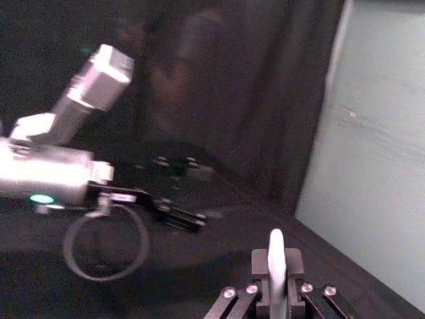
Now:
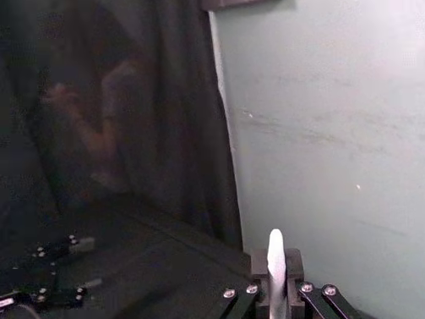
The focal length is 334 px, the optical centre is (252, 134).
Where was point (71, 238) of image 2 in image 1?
[189, 160]
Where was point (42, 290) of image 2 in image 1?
[166, 200]
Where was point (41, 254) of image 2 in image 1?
[164, 163]
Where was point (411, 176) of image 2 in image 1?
out of view
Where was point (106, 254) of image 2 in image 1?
[187, 196]
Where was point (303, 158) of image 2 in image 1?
[400, 175]
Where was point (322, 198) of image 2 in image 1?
[405, 223]
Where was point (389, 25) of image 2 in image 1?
out of view
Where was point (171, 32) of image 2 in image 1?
[306, 4]
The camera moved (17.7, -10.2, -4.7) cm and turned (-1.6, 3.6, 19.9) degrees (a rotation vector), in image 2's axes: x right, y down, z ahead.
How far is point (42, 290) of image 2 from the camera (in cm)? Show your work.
In image 1: (166, 200)
Lens distortion: small
Without the rotation = (166, 200) rotated by (1.6, -3.6, -19.9) degrees = (171, 221)
Disparity in x = 171 - 42 = 129 px
Pixels from centre = 171 - 252 = -81 px
Depth = (focal length · move right - pixels from centre · move ahead) / disparity = (334 · 17.7 - (-81) · (-4.7)) / 129 = (5911.8 - 380.7) / 129 = 5531.1 / 129 = 42.9 cm
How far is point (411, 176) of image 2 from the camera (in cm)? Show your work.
In image 1: out of view, so can't triangulate
Depth by eye ≈ 67.7 cm
